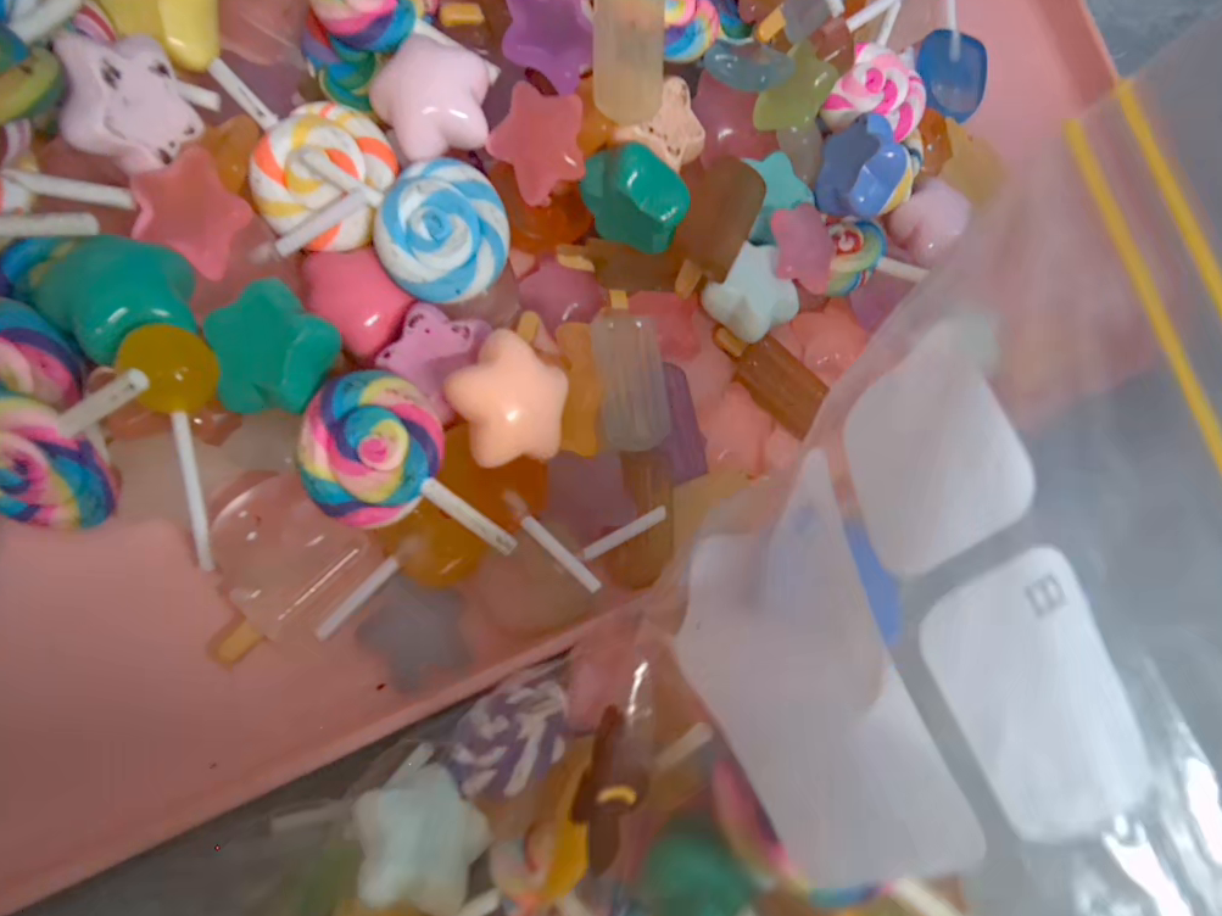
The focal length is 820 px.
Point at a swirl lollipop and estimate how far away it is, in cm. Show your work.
Pixel: (445, 238)
Endpoints: (380, 261), (501, 201)
Size in pixels = √((501 - 380)² + (261 - 201)²) = 135 px
True size ≈ 2.6 cm
Depth = focal length · true size / size in pixels = 820 · 2.6 / 135 = 15.8 cm
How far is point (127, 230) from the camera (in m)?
0.15
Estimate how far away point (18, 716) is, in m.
0.14
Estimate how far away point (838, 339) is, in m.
0.20
